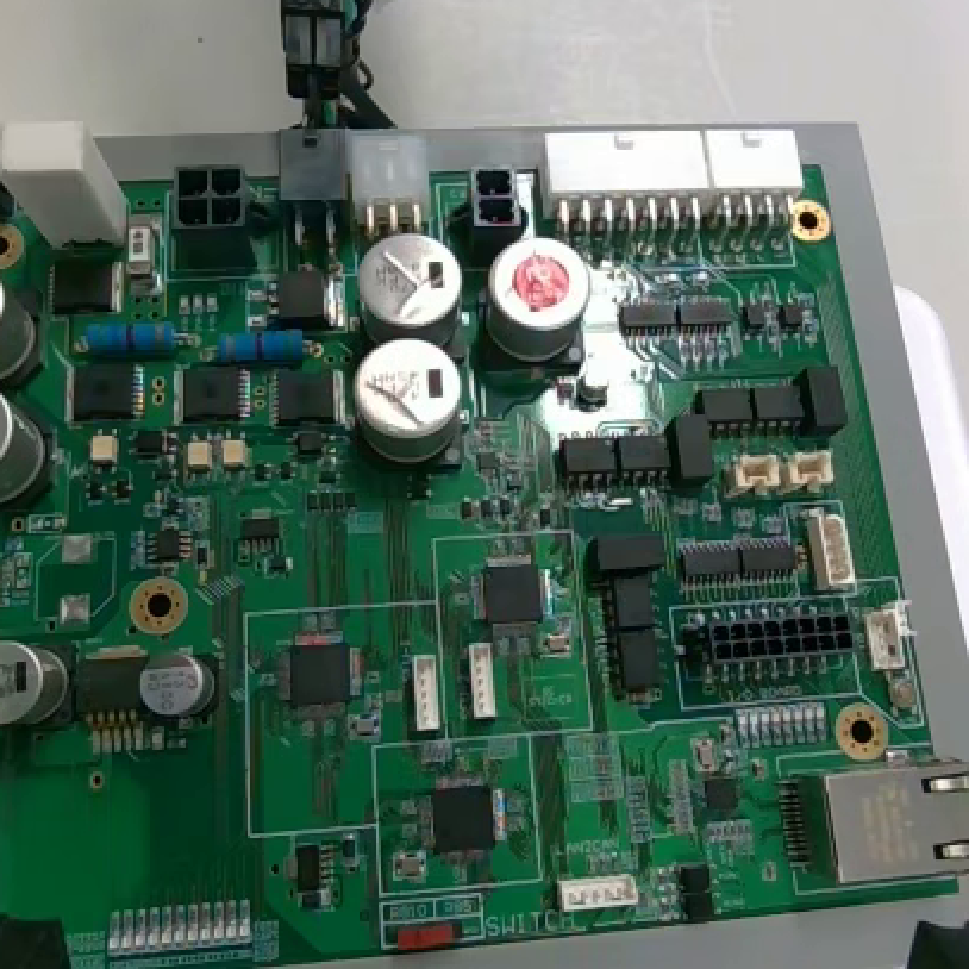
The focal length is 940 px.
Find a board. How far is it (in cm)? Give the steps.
Pixel: (458, 696)
Edges: (426, 186), (469, 944)
Size in the image = sqrt((469 - 426)^2 + (944 - 186)^2) = 759 px
Real size ≈ 13.1 cm
Distance = focal length * real size / size in the image = 940 * 13.1 / 759 = 16.2 cm
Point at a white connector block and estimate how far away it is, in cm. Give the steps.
Pixel: (60, 184)
Edges: (5, 184), (117, 184)
Size in the image = 117 - 5 = 112 px
Real size ≈ 1.9 cm
Distance = focal length * real size / size in the image = 940 * 1.9 / 112 = 15.9 cm
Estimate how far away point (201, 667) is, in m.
0.15
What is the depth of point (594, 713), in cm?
15.8
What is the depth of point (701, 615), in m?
0.16
